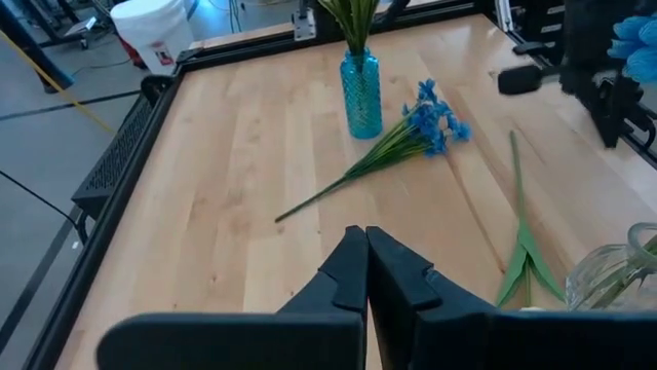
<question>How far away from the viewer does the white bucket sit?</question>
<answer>approximately 7 ft</answer>
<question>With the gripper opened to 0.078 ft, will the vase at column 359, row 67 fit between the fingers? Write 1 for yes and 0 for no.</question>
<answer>0</answer>
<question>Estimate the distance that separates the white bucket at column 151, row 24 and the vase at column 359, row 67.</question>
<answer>approximately 8 ft</answer>
